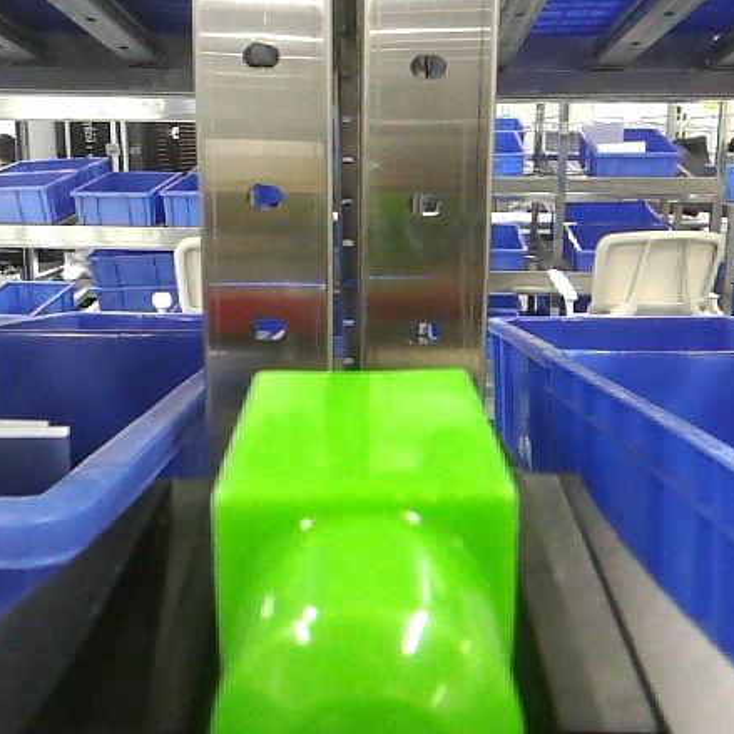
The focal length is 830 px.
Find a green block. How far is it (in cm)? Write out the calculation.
Position in the image: (367, 504)
Opposite edges: (216, 551), (515, 551)
Size in pixels = 515 - 216 = 299 px
Actual size ≈ 3.2 cm
Depth = focal length × actual size / size in pixels = 830 × 3.2 / 299 = 8.9 cm
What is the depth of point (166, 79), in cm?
94.1
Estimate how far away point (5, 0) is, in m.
0.83
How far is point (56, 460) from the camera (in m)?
0.26
